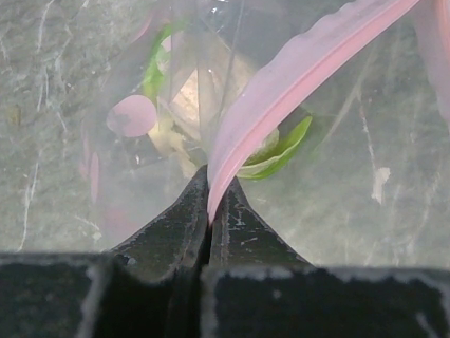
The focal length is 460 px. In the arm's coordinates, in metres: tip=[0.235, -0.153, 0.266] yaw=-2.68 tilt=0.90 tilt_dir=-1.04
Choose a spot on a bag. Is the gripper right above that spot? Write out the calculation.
Bag: at (330, 106)
Going straight down, the gripper lands at: (254, 145)
Error right in the image ≈ 0.066 m
Error up in the image ≈ 0.034 m
Image right, in the arm's axes = (cos(yaw), sin(yaw)) = (cos(-2.68), sin(-2.68)) = (-0.895, -0.445)
Image up, in the arm's axes = (-sin(yaw), cos(yaw)) = (0.445, -0.895)
Move = error right × image right + error up × image up = 0.066 × (-0.895, -0.445) + 0.034 × (0.445, -0.895) = (-0.044, -0.060) m
Goal = tip + move = (0.235, -0.153) + (-0.044, -0.060) = (0.191, -0.213) m
Length of the move = √((-0.044)² + (-0.060)²) = 0.074 m
Lined up (within 0.02 m)? 0.074 ≥ 0.02, so no
